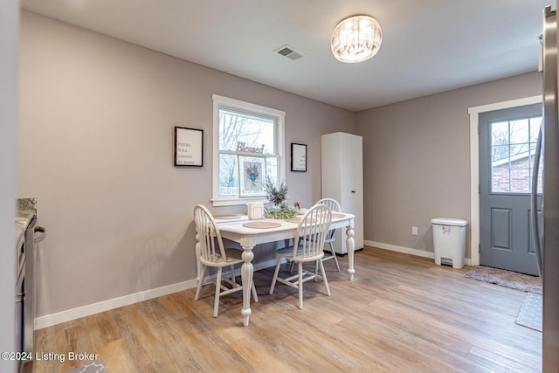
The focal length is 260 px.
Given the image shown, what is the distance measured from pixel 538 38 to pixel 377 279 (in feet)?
8.92

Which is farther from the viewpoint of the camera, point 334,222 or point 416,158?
point 416,158

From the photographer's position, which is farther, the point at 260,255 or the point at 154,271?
the point at 260,255

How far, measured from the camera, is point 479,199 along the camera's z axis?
3.45 m

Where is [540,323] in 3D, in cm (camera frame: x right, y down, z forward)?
(201, 106, 204)

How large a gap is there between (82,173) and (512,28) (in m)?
3.76

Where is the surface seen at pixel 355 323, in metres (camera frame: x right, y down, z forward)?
(0.59, 1.07, 2.06)

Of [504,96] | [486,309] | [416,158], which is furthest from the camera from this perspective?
[416,158]

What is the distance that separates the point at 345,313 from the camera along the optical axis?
87.7 inches

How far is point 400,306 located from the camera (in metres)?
2.35

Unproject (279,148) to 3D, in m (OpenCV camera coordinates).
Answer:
(0.01, -0.52, 3.60)

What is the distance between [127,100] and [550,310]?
9.91 ft

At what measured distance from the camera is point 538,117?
9.90 ft

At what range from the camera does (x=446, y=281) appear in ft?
9.62

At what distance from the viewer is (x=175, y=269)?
2668 mm

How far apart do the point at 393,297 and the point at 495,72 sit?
2828 mm

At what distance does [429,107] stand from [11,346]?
456 centimetres

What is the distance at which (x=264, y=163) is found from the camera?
3.48m

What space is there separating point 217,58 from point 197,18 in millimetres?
643

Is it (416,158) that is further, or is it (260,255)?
(416,158)

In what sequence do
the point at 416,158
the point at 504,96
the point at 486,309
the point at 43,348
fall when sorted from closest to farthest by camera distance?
1. the point at 43,348
2. the point at 486,309
3. the point at 504,96
4. the point at 416,158

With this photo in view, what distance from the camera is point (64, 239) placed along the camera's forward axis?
210 centimetres

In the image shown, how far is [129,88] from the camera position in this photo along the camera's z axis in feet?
7.89
